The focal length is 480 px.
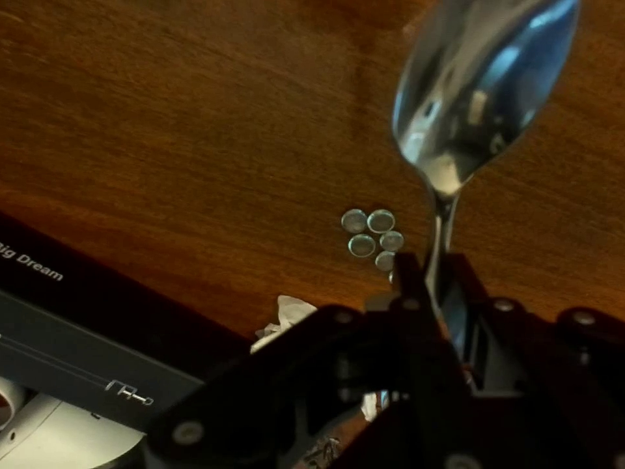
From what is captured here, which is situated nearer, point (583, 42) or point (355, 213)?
point (583, 42)

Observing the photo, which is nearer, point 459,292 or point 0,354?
point 459,292

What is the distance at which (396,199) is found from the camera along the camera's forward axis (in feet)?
1.168

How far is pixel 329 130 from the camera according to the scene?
32.5 cm

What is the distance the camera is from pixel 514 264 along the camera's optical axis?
38.9cm

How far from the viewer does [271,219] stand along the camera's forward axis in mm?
367

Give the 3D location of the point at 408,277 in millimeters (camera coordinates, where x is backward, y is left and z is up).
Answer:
(-147, -30, -13)

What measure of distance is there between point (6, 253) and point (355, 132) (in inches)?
10.07

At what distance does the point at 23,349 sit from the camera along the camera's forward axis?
35.2 cm

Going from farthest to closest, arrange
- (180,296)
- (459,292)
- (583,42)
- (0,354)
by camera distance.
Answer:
(180,296) > (0,354) > (583,42) > (459,292)

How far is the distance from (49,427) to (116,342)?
0.355 ft

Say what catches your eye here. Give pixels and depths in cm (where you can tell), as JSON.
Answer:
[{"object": "black box", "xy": [32, 273], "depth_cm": 34.6}, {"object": "spoon", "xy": [484, 85]}]

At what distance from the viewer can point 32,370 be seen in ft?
1.196

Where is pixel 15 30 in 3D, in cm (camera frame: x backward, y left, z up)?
(-29.4, 17.4, 12.0)

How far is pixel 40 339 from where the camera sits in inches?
13.66

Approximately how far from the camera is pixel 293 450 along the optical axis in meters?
0.099

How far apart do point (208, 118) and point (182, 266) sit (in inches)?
5.15

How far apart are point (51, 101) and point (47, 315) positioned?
5.57 inches
